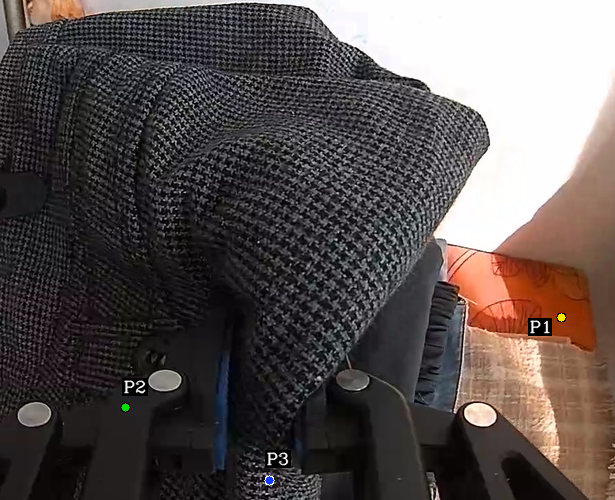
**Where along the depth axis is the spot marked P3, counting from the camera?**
roughly 93 millimetres

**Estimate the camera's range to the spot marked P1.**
roughly 346 millimetres

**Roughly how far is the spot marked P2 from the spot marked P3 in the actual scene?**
roughly 45 millimetres

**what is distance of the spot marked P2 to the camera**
roughly 68 millimetres

